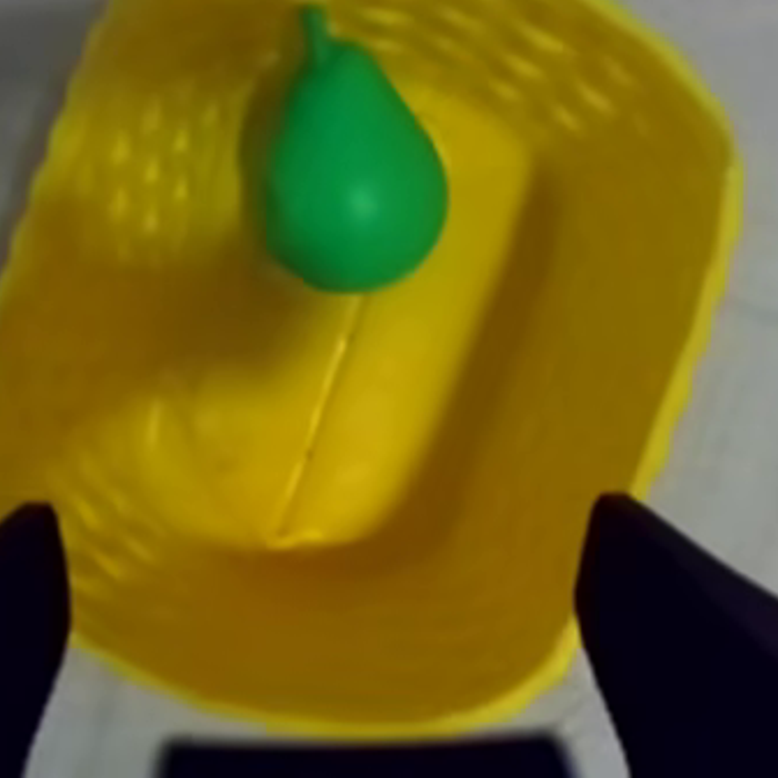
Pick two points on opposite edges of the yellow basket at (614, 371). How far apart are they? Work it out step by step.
Physical size ~ 18.9 cm
Opposite edges: (26, 205), (664, 442)
Apparent size = sqrt((664 - 26)**2 + (442 - 205)**2) = 681 px
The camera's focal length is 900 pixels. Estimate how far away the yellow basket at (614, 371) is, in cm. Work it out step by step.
Distance = focal length * physical size / apparent size = 900 * 18.9 / 681 = 25.0 cm
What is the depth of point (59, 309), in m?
0.27
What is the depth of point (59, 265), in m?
0.27
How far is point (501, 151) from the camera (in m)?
0.34
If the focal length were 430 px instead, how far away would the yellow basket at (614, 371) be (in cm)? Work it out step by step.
Distance = focal length * physical size / apparent size = 430 * 18.9 / 681 = 11.9 cm
